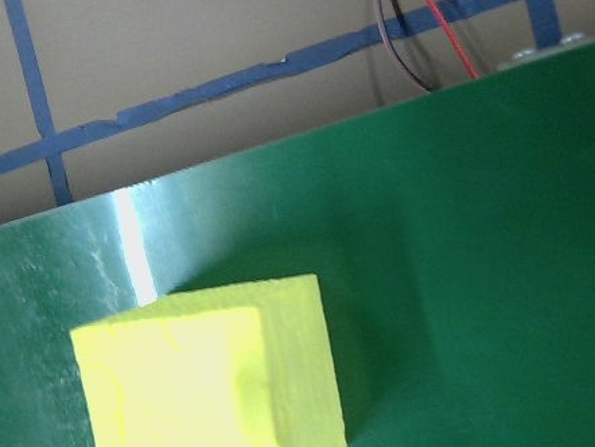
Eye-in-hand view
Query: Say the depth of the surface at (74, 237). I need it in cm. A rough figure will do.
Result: Approximately 24 cm.
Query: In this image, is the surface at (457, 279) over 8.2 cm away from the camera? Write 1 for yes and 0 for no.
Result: 1
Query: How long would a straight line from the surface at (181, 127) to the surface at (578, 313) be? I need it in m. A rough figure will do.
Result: ~0.19 m
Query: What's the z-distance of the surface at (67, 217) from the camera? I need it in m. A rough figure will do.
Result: The depth is 0.24 m.
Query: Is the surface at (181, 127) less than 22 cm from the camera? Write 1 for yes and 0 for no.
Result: 0
